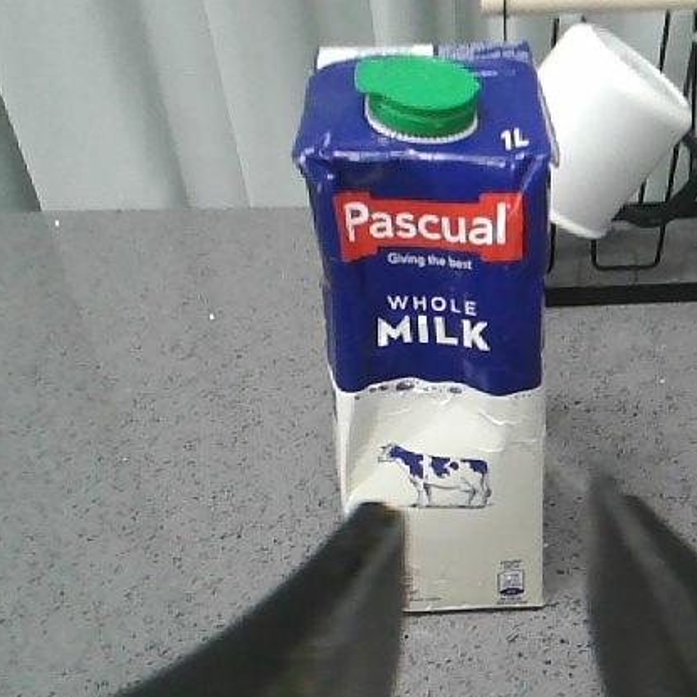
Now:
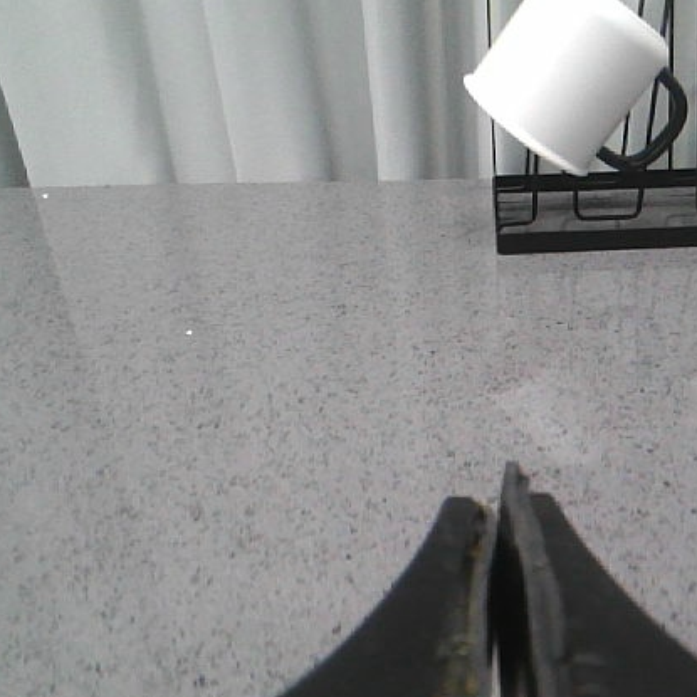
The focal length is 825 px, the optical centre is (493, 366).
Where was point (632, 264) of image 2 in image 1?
[649, 323]
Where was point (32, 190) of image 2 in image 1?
[44, 215]
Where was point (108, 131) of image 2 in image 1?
[117, 155]
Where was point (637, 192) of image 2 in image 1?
[657, 233]
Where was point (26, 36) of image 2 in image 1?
[29, 61]
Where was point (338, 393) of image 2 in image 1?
hidden
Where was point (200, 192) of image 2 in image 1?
[212, 217]
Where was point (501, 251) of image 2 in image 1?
hidden
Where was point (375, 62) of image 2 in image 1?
hidden
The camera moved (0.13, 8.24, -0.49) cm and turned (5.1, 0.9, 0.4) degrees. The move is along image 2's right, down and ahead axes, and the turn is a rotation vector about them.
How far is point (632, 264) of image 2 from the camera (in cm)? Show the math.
Same point in image 1: (649, 323)
Lens distortion: small
Corrected for the turn = (649, 323) rotated by (-5.1, -0.9, -0.4) degrees = (635, 395)
Parallax in y = 395 - 264 = 131 px
Pixels from centre = 395 - 366 = 29 px
Depth = (focal length * move down - pixels from centre * move ahead) / parallax = (825 * 8.24 - 29 * (-0.49)) / 131 = (6798 - (-14.21)) / 131 = 6812.21 / 131 = 52.0 cm
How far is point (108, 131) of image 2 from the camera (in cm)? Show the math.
Same point in image 1: (117, 155)
Lens distortion: small
Corrected for the turn = (117, 155) rotated by (-5.1, -0.9, -0.4) degrees = (107, 233)
Parallax in y = 233 - 131 = 102 px
Pixels from centre = 233 - 366 = -133 px
Depth = (focal length * move down - pixels from centre * move ahead) / parallax = (825 * 8.24 - (-133) * (-0.49)) / 102 = (6798 - 65.17) / 102 = 6732.83 / 102 = 66.0 cm
